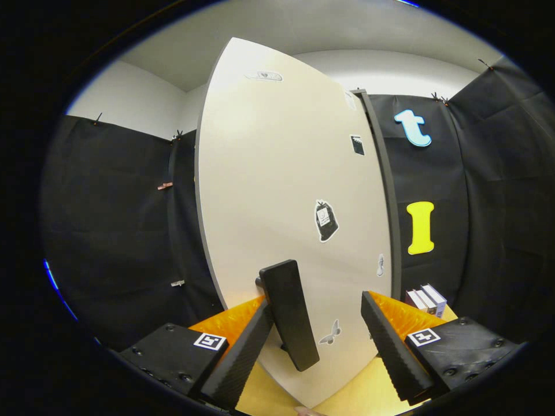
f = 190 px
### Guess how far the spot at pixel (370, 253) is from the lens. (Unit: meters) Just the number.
0.248

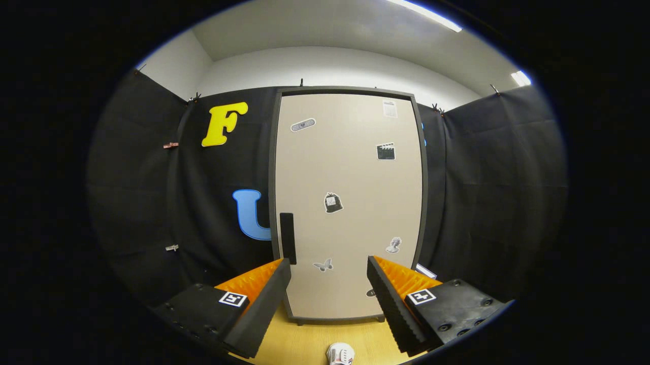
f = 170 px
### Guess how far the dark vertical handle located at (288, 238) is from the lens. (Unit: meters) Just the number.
0.344

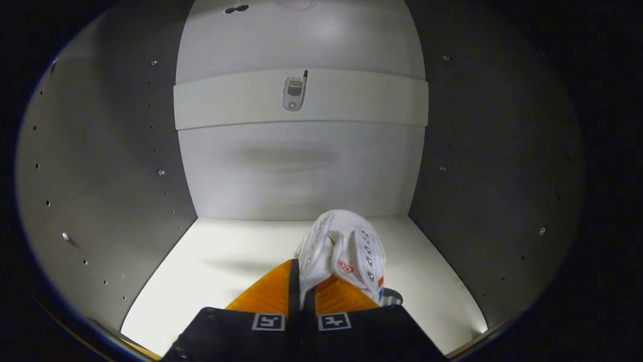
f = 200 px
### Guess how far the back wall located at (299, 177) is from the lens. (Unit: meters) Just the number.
0.238

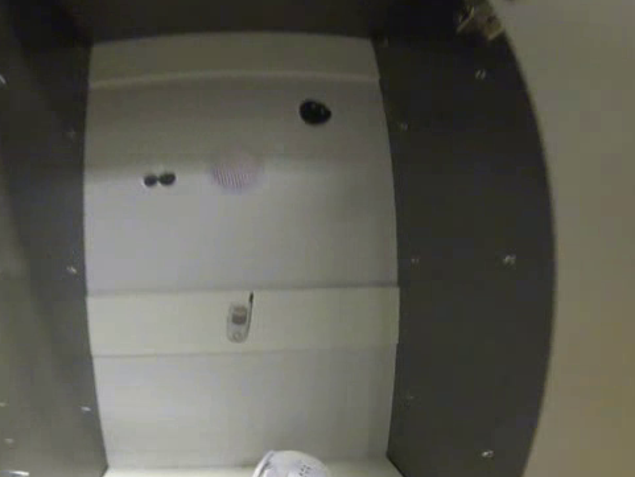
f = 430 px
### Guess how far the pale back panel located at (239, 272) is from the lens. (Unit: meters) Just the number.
0.433

